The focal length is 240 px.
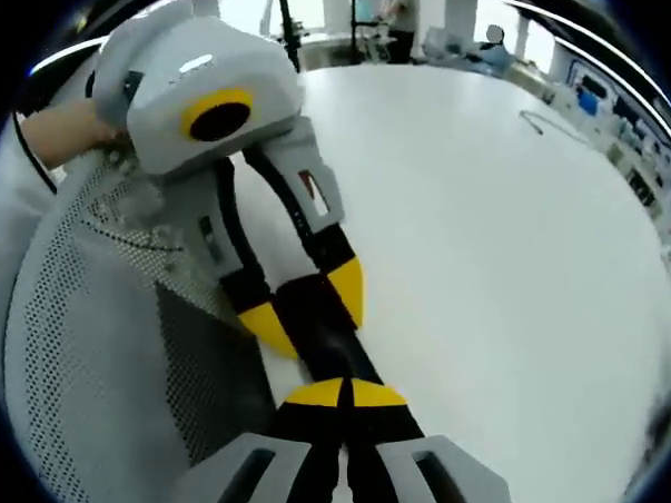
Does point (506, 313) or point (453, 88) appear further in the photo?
point (453, 88)

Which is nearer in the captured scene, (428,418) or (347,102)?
(428,418)

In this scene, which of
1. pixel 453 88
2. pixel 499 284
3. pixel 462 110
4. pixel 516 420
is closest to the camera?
pixel 516 420

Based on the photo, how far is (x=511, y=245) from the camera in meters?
0.18

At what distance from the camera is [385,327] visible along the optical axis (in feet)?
0.50

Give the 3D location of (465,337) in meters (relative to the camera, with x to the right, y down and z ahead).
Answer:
(0.093, 0.061, 0.142)

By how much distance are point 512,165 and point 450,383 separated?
0.30 meters

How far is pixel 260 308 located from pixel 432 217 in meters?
0.16

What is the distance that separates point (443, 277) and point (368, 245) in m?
0.07

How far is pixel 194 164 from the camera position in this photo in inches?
3.45

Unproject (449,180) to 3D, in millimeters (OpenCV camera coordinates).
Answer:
(123, -79, 228)

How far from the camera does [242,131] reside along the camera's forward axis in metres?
0.08

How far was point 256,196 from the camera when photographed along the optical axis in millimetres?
230

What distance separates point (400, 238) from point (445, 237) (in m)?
0.04

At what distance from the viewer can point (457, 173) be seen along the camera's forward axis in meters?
0.23

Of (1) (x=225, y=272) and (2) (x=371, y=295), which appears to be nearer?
(1) (x=225, y=272)

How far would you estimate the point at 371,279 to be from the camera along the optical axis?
17.3 cm

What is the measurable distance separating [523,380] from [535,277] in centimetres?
9.6

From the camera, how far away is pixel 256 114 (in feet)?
0.24

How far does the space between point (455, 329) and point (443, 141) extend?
0.25 metres

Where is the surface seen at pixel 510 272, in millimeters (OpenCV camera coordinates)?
(153, 16, 165)

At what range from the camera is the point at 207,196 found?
102 millimetres

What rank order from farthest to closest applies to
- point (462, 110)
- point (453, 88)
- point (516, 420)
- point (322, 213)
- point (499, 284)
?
point (453, 88)
point (462, 110)
point (322, 213)
point (499, 284)
point (516, 420)
